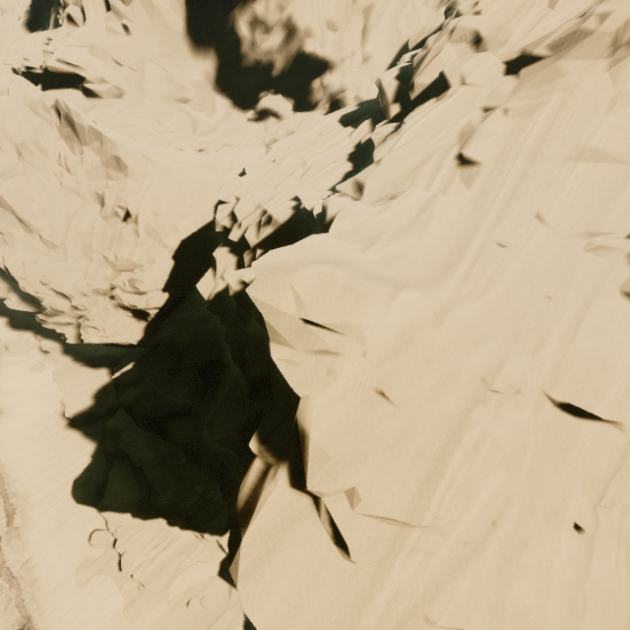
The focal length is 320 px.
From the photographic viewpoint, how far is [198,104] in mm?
25531

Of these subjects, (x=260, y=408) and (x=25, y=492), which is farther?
(x=25, y=492)

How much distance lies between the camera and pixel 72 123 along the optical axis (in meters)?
18.0

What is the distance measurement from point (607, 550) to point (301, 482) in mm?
7751

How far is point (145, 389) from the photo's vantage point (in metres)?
18.7

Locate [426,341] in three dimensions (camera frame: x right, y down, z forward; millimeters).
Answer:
(2315, 541, 6527)

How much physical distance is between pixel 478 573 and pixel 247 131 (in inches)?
1245

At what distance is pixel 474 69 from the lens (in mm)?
11742

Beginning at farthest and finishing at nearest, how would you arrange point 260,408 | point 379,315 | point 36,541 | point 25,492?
point 25,492 > point 36,541 > point 260,408 > point 379,315

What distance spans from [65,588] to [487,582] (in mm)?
21947

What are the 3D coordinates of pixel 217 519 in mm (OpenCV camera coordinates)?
(-5825, 12148, 18734)

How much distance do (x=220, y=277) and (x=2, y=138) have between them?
17.8 metres

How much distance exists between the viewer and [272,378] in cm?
746

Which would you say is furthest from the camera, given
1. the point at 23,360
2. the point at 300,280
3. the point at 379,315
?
the point at 23,360

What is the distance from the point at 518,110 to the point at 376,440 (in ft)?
31.3

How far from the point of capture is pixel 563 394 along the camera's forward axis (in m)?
8.48

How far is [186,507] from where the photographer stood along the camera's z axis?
19.0m

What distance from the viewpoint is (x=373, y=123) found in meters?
15.8

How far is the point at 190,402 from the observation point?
17.6m

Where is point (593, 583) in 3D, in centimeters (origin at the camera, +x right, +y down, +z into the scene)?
(592, 571, 671)

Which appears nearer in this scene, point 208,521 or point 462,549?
point 462,549

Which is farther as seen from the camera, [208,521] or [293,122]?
[293,122]

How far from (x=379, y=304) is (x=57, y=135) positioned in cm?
2347
